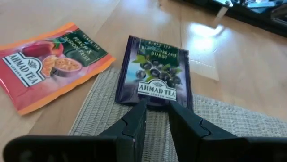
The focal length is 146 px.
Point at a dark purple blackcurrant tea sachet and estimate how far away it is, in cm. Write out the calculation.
Location: (154, 71)
Edges: (121, 69), (190, 80)
Apparent size = sqrt((190 - 121)^2 + (80 - 69)^2) = 70 px
Physical size ≈ 6.4 cm
Depth = focal length * physical size / apparent size = 146 * 6.4 / 70 = 13.3 cm
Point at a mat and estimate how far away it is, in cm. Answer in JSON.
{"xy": [157, 130], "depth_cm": 10.3}
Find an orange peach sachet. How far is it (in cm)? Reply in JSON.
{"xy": [49, 58], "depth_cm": 11.8}
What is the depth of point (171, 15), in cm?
22.0
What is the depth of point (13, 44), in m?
0.119
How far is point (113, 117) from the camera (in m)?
0.102
